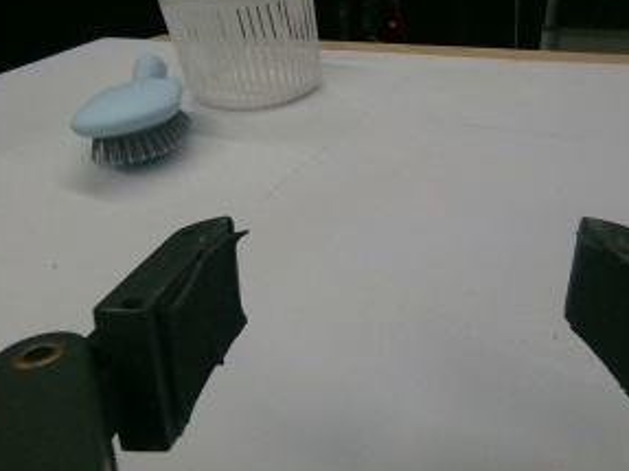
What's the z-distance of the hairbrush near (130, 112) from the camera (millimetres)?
311 millimetres
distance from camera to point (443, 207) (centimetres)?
25.4 centimetres
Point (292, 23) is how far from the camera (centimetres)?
37.4 centimetres
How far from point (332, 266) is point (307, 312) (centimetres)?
3.0 centimetres
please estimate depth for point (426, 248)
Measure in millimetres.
228 millimetres
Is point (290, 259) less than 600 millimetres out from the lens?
yes
